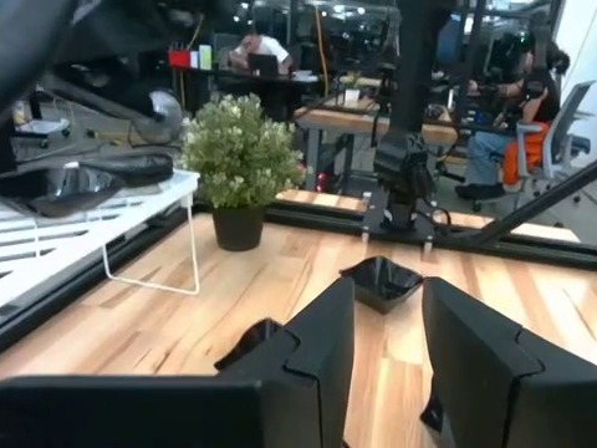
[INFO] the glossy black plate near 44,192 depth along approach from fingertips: 21.9 cm
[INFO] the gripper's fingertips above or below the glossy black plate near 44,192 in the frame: Below
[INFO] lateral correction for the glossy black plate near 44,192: Left
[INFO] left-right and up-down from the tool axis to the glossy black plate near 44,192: 26.5 cm left, then 2.8 cm down
